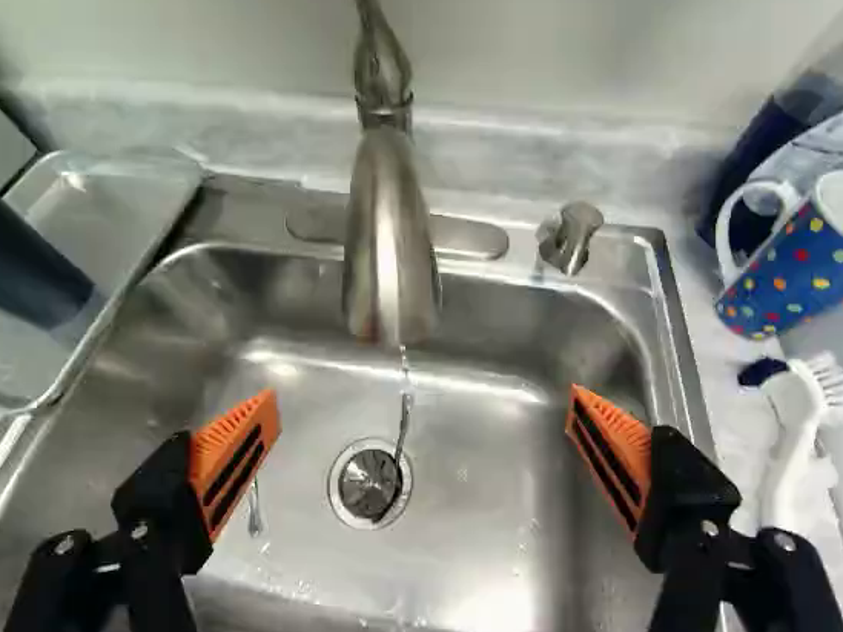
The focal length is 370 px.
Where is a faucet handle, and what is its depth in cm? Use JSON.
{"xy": [564, 247], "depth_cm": 39.4}
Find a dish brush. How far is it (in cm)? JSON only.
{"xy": [813, 396], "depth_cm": 28.7}
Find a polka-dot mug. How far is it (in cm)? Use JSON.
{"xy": [829, 247], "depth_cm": 25.6}
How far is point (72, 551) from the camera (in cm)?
9.9
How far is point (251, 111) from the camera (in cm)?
42.1
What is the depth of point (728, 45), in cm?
31.9
